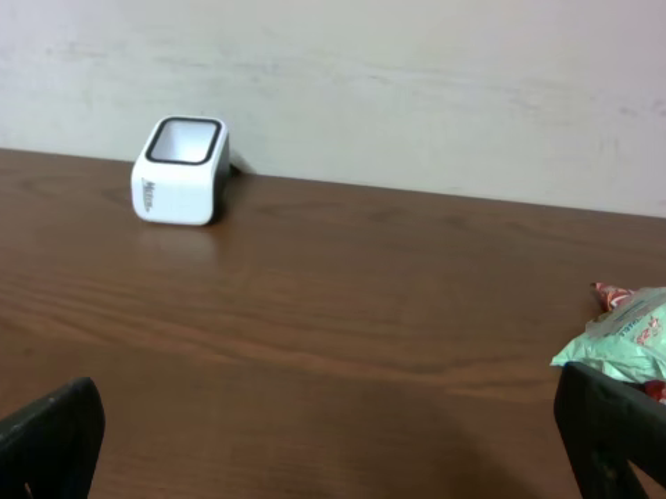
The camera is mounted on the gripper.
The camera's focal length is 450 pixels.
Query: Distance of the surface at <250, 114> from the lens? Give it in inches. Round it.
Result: 23 inches
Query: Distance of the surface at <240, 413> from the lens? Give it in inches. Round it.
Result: 11 inches
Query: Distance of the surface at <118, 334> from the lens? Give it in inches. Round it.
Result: 13 inches
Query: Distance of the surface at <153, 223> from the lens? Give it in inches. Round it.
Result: 19 inches
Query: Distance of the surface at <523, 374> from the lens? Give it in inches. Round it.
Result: 13 inches
